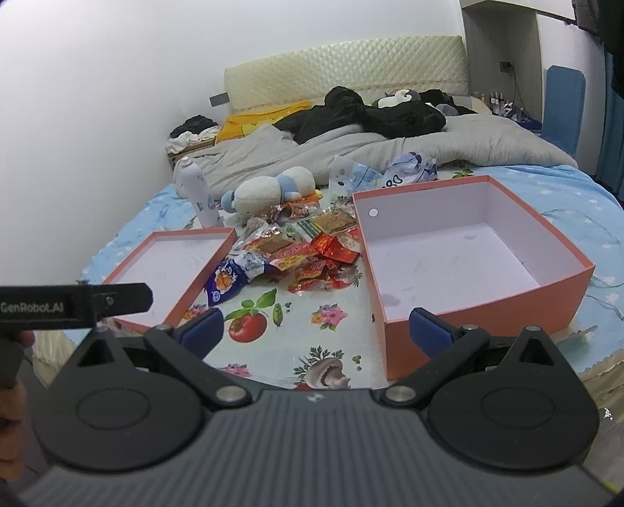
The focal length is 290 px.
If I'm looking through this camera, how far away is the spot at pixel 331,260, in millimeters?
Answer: 572 mm
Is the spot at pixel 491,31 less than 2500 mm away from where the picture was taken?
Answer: yes
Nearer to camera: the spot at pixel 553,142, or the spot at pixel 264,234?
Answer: the spot at pixel 264,234
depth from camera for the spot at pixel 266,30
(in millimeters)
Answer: 1745 mm
